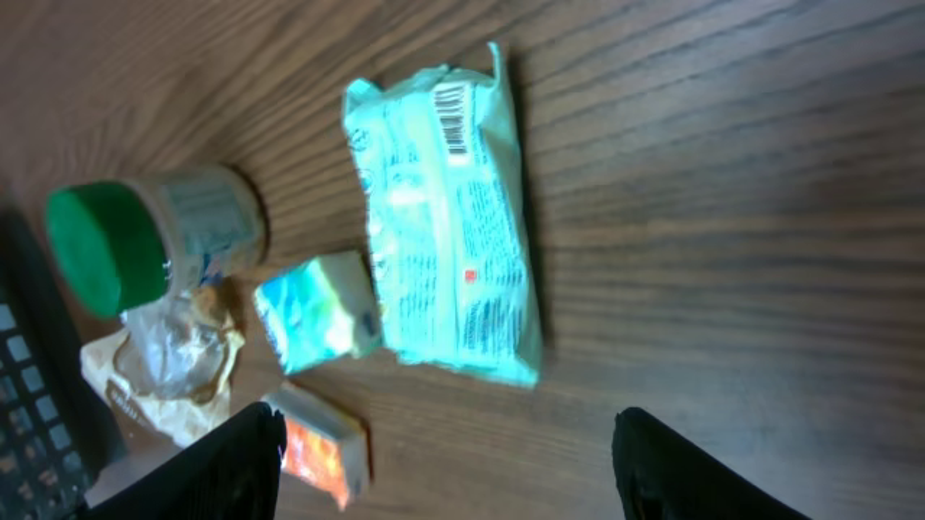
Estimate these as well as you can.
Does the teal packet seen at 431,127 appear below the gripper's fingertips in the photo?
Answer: no
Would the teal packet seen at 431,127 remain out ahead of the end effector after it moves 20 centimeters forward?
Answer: no
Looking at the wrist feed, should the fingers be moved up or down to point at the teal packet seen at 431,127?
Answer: up
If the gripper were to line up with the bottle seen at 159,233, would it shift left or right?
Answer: left
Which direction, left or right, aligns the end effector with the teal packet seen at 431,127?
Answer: left
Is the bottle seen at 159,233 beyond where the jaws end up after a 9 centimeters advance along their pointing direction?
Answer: yes
